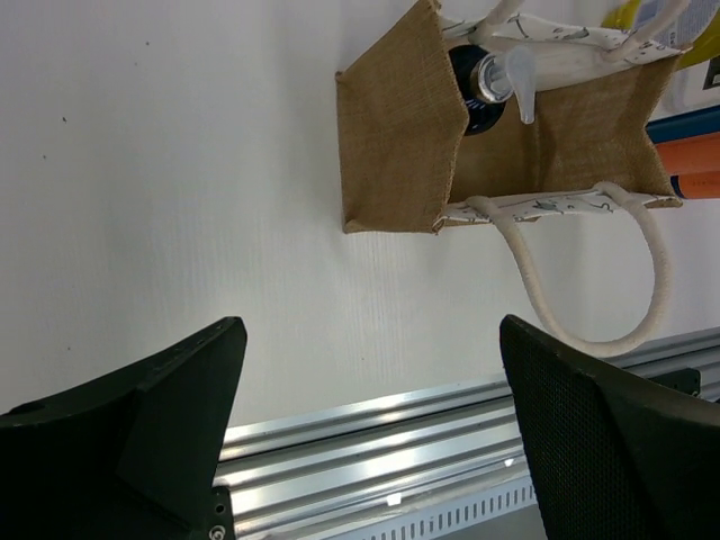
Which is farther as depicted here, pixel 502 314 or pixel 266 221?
pixel 502 314

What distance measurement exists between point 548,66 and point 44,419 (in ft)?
1.25

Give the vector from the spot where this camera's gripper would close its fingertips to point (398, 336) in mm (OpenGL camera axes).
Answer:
(31, -45, -280)

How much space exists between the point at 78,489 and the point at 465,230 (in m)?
0.41

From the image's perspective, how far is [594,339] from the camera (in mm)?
523

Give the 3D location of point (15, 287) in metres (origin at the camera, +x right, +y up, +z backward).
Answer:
(-0.254, -0.012, -0.315)

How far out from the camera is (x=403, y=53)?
0.902 ft

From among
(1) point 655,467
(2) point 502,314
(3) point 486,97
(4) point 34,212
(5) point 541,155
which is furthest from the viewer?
(2) point 502,314

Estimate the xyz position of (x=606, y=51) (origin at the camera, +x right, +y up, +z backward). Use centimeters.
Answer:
(17.3, 15.7, -31.1)

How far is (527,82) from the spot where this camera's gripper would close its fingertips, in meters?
0.18

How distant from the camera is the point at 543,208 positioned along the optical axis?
0.961 feet

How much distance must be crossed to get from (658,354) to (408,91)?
509 millimetres

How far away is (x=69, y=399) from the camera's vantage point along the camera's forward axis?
80 millimetres

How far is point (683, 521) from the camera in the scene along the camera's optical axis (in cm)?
6.4

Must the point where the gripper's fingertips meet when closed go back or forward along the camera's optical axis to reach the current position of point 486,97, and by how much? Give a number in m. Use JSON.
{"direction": "forward", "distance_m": 0.105}

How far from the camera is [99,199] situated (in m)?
0.33

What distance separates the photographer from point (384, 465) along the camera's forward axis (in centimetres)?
43.8

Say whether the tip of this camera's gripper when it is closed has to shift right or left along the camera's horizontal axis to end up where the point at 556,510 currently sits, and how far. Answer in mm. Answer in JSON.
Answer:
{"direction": "right", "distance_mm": 45}

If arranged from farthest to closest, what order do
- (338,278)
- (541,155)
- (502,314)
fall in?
(502,314) → (541,155) → (338,278)

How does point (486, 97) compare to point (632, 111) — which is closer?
point (486, 97)

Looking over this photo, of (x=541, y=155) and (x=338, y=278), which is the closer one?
(x=338, y=278)

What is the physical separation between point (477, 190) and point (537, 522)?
0.40 m

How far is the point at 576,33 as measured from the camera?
280mm

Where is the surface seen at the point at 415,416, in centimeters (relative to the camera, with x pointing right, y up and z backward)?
(5.1, -14.9, -44.8)

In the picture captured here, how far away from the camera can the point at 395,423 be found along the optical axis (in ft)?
1.46

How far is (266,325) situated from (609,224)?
407 millimetres

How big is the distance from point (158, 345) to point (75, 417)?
0.31 meters
